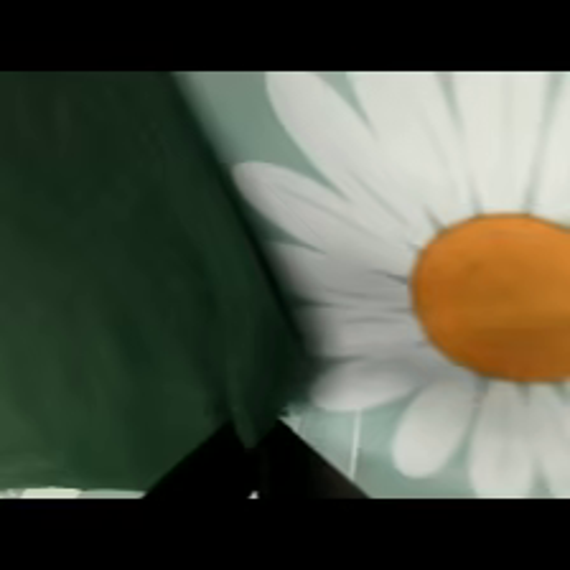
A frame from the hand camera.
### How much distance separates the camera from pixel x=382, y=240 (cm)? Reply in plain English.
Seen from the camera, pixel x=382, y=240 lies at a depth of 12.1 cm.

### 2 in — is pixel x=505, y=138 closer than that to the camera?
No

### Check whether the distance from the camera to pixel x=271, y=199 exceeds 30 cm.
No

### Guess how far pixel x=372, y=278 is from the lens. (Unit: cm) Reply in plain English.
Pixel x=372, y=278 appears at a camera distance of 12.8 cm.

